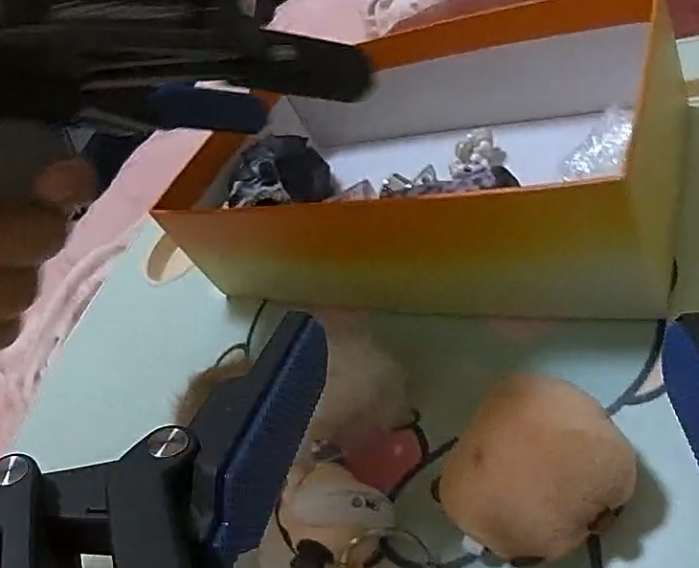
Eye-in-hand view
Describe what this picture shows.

A gripper with blue pads is over a pale green surface with soft plush items on it, next to an open orange and yellow box holding small trinkets, with pink fabric behind.

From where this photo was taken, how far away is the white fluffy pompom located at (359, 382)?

approx. 21 centimeters

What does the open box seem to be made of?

Cardboard or stiff paper

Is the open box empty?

No, there are several small items inside it.

